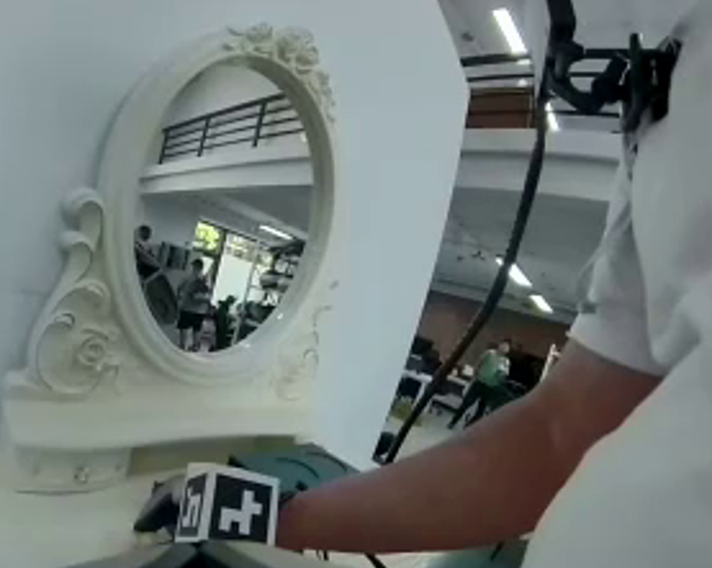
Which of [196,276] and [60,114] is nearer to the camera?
[60,114]

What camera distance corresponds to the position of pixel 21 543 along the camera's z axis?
26.2cm

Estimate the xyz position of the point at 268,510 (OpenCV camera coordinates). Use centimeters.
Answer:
(-5.8, 17.9, 27.5)

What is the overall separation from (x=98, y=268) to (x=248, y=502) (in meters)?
0.427

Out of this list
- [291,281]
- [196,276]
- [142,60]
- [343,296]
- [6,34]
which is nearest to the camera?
[6,34]

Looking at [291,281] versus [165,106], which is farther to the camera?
[291,281]

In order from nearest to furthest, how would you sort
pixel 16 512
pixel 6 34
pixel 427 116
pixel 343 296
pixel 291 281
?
pixel 16 512, pixel 6 34, pixel 291 281, pixel 343 296, pixel 427 116

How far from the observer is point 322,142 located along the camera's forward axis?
0.835m

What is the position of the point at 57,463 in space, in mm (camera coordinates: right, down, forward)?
(-390, 243, 379)

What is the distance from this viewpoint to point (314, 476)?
63.7cm

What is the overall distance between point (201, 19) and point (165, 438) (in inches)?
28.58

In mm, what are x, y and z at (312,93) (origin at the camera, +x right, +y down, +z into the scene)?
(-65, -377, 774)

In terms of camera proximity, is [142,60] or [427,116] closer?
[142,60]

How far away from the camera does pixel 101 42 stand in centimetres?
47.2

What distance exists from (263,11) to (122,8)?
0.301 m

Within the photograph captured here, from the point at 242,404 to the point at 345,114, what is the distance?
2.410ft

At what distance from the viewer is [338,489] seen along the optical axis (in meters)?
0.340

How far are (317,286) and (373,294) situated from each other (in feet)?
1.160

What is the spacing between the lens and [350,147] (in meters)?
1.011

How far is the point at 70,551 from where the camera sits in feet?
0.973

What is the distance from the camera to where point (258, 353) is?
0.771 metres

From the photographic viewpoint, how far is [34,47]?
15.53 inches

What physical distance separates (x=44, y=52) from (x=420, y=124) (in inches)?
45.60
